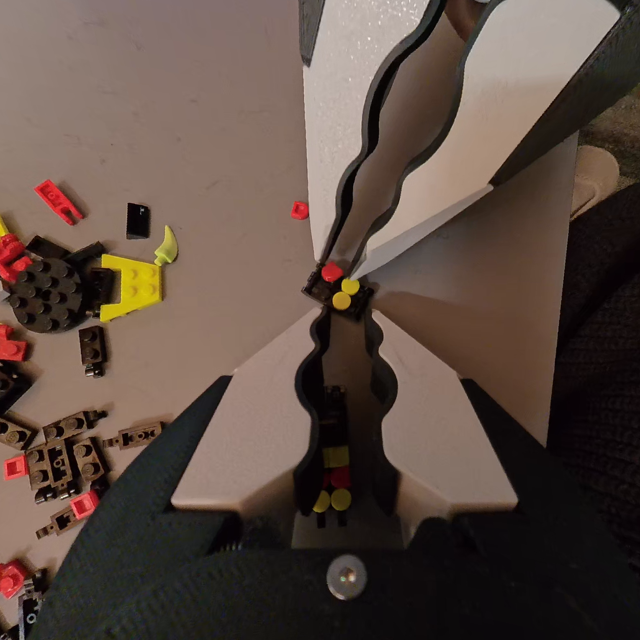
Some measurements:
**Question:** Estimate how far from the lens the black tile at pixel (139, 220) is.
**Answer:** 6.7in

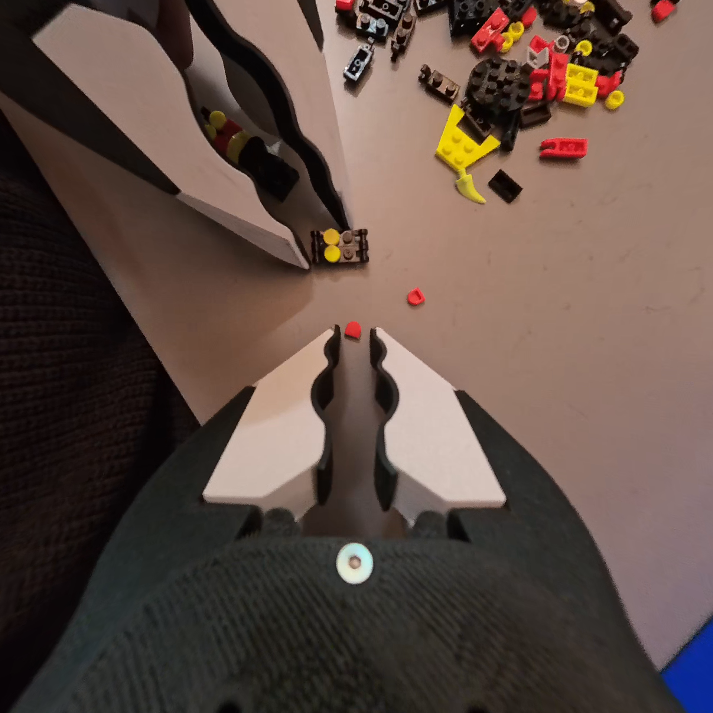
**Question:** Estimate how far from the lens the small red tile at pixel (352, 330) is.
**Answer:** 6.2in

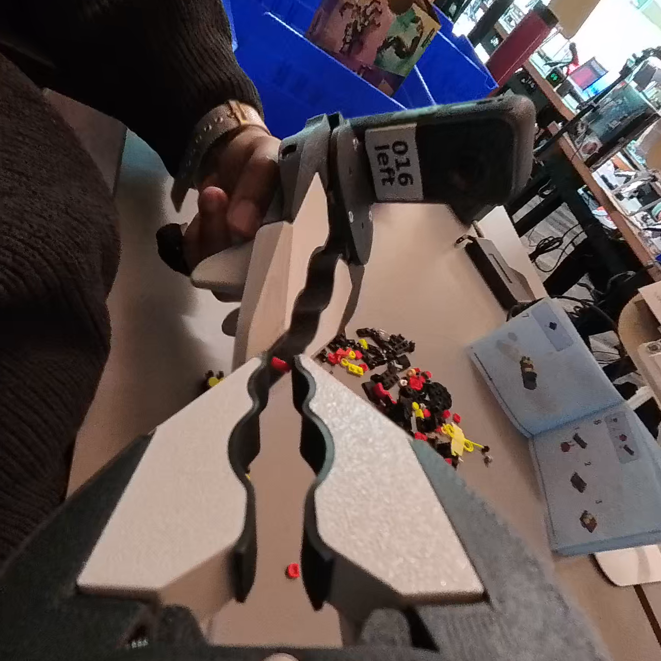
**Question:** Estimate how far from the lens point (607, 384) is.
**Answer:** 18.0in

